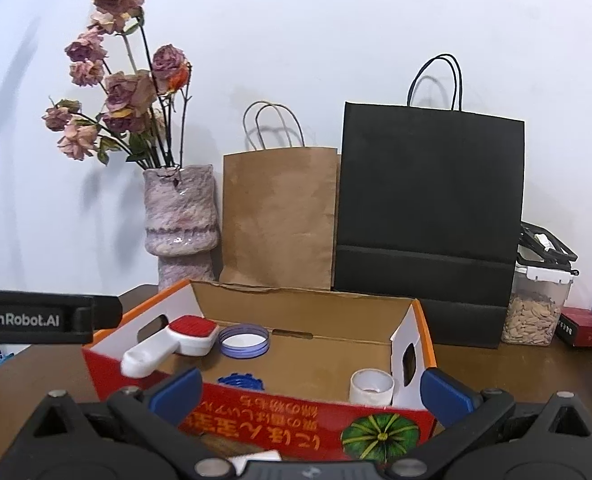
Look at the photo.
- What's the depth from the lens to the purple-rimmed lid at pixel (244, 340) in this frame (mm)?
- approximately 413mm
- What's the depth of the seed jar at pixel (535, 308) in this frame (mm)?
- approximately 385mm
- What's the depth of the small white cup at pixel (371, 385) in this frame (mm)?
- approximately 307mm
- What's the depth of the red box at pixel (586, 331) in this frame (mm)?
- approximately 357mm
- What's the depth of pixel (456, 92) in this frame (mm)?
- approximately 424mm
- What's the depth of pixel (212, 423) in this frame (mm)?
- approximately 239mm
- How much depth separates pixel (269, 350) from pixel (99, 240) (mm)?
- approximately 323mm
